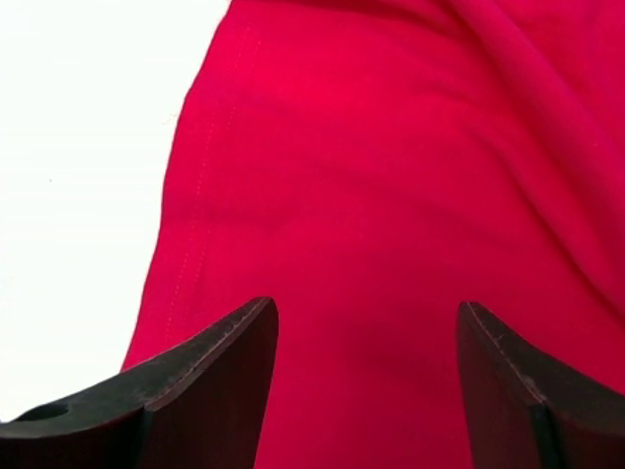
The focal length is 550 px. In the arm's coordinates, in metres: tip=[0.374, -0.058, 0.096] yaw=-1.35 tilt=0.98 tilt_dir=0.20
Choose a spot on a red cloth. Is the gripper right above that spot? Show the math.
Red cloth: at (559, 113)
Spot straight below the gripper: (368, 309)
Error right in the image ~ 0.072 m
Error up in the image ~ 0.073 m
Image right, in the arm's axes = (cos(yaw), sin(yaw)) = (cos(-1.35), sin(-1.35)) = (0.219, -0.976)
Image up, in the arm's axes = (-sin(yaw), cos(yaw)) = (0.976, 0.219)
Move = error right * image right + error up * image up = 0.072 * (0.219, -0.976) + 0.073 * (0.976, 0.219) = (0.087, -0.054) m
Goal = tip + move = (0.374, -0.058) + (0.087, -0.054) = (0.461, -0.112) m
Length of the move = sqrt(0.087**2 + (-0.054)**2) = 0.102 m
Lined up (within 0.02 m)? 0.102 >= 0.02, so no
